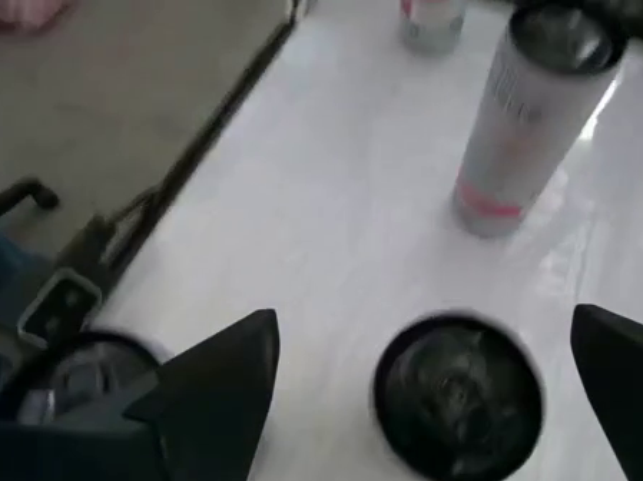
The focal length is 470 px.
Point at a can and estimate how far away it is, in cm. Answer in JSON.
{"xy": [440, 36], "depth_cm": 39.8}
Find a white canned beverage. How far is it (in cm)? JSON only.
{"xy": [560, 50], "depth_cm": 21.5}
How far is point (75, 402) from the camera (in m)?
0.145
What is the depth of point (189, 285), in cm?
32.5
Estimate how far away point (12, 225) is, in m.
1.237
